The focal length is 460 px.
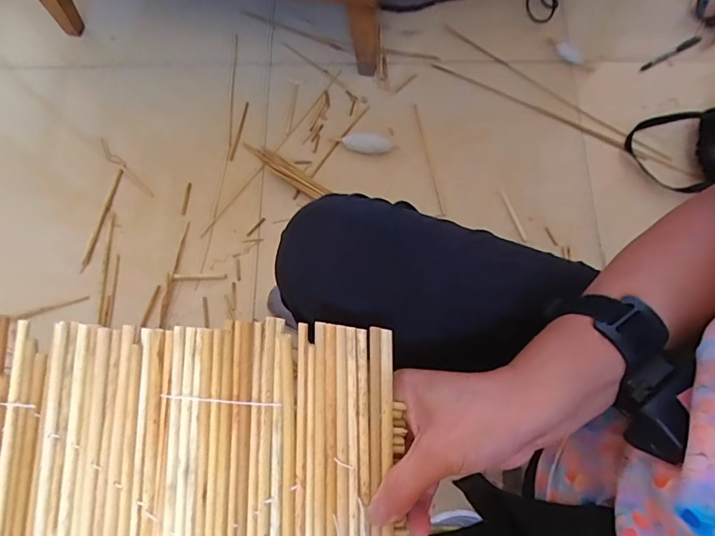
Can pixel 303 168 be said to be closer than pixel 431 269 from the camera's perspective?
No

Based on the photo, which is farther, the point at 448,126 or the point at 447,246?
the point at 448,126

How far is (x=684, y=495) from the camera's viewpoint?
0.239 m

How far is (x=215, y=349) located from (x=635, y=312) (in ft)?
0.826

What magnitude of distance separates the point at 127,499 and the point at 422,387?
175mm

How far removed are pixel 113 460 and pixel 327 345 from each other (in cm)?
13.4

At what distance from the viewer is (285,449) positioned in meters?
0.260

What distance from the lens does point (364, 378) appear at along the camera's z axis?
269mm

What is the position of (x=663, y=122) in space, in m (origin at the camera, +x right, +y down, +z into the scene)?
(0.580, -0.276, 0.866)

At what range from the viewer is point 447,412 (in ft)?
0.831

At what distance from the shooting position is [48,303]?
0.775 meters

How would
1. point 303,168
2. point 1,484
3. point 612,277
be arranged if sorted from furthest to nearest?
point 303,168, point 612,277, point 1,484

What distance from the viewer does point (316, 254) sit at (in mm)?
311

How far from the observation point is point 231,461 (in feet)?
0.848

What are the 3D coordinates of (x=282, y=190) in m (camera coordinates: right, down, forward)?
(-0.135, -0.139, 0.821)

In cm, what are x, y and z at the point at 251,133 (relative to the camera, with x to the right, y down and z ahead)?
(-19.9, -25.4, 86.2)

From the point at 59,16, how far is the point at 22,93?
1.010 metres

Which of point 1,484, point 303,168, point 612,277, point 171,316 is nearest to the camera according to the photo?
point 1,484

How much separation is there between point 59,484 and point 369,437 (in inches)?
6.76

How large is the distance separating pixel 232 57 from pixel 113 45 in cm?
28.6

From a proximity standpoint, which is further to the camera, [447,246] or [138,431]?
[447,246]

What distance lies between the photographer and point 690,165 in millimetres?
843

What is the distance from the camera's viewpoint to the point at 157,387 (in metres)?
0.261
